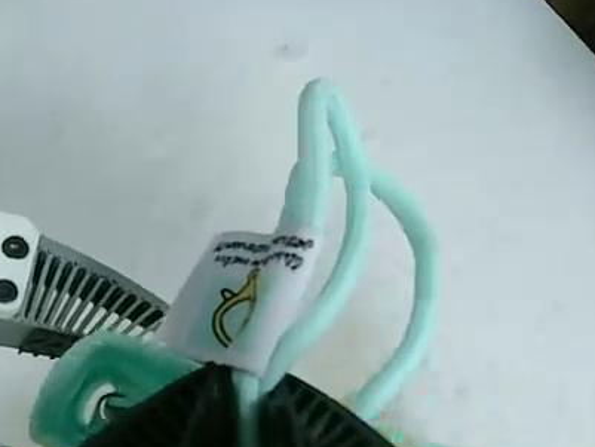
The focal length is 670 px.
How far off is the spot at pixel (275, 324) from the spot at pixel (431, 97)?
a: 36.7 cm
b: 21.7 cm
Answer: a
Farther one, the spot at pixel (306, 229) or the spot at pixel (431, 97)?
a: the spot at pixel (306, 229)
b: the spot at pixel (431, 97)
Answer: b
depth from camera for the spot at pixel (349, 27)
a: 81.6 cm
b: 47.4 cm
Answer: b
